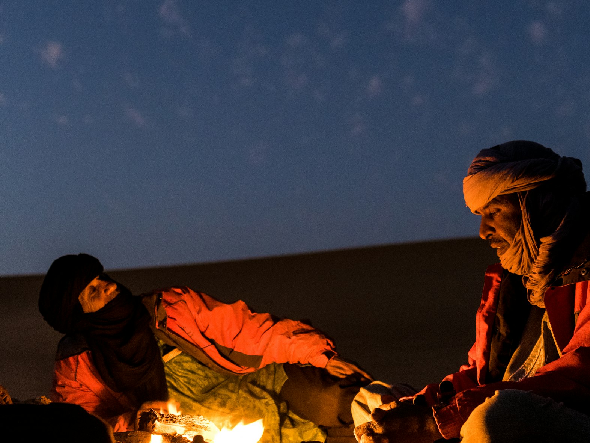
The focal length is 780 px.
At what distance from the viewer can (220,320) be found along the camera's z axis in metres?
5.82

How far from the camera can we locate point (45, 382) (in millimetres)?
11516

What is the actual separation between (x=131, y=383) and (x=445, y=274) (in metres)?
23.5

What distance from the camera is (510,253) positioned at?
4.01m

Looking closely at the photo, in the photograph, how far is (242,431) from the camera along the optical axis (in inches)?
168

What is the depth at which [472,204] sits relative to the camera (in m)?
3.96

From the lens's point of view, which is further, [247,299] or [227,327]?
[247,299]

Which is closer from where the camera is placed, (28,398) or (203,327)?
(203,327)

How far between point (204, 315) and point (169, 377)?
61 cm

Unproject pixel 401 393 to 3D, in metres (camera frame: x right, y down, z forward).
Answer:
(0.56, 0.93, 4.45)

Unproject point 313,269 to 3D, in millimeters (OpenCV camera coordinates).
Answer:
(658, 2010, 33141)

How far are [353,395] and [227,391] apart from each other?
41.0 inches

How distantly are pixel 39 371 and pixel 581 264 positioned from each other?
11084mm

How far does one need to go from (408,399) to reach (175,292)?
2.34m

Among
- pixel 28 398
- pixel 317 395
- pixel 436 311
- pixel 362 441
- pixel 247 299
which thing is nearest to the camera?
pixel 362 441

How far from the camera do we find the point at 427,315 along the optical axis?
19.5 m

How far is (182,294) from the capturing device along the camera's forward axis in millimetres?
5869

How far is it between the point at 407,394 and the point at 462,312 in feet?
51.4

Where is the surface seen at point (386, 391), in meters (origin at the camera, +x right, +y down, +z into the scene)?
(0.48, 0.92, 4.42)

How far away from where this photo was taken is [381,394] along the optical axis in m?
4.42

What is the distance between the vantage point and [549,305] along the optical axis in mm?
3922

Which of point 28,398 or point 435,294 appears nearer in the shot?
point 28,398

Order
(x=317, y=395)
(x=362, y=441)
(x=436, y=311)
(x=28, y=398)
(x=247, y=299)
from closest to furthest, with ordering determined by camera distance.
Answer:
(x=362, y=441), (x=317, y=395), (x=28, y=398), (x=436, y=311), (x=247, y=299)
